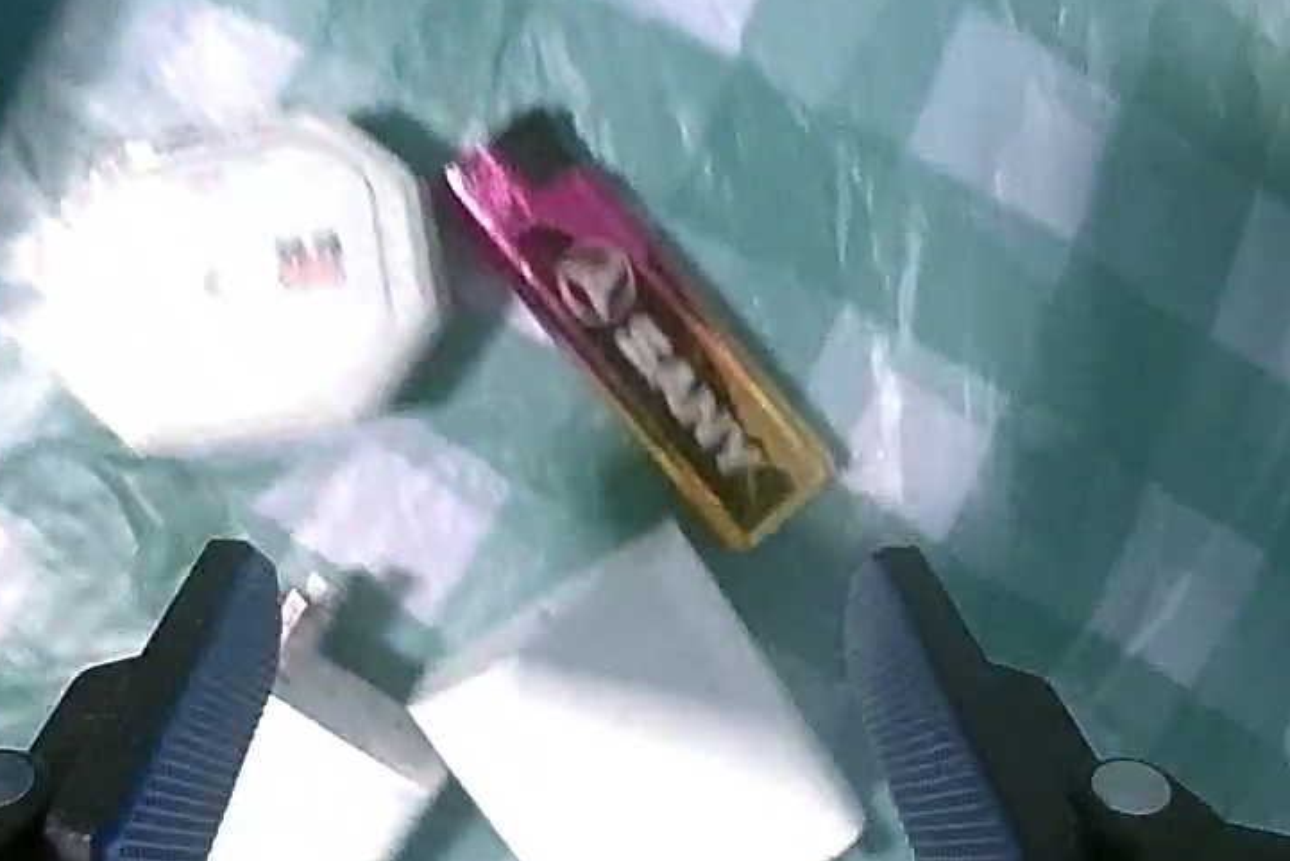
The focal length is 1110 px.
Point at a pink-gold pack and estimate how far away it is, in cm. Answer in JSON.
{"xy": [643, 349], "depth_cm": 17.3}
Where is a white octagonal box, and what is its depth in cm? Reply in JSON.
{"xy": [249, 296], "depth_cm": 16.7}
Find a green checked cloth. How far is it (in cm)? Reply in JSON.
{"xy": [1233, 242], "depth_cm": 17.9}
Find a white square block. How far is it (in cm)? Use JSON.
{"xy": [661, 761], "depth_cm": 15.4}
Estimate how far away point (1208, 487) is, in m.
0.178
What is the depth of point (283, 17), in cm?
18.9
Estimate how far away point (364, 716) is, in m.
0.169
